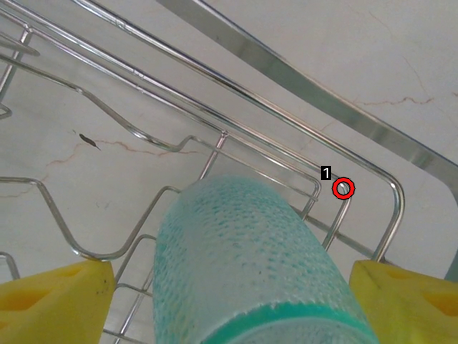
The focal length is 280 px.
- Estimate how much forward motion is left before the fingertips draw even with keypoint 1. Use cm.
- Approx. 9.6 cm.
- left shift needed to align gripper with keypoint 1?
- No.
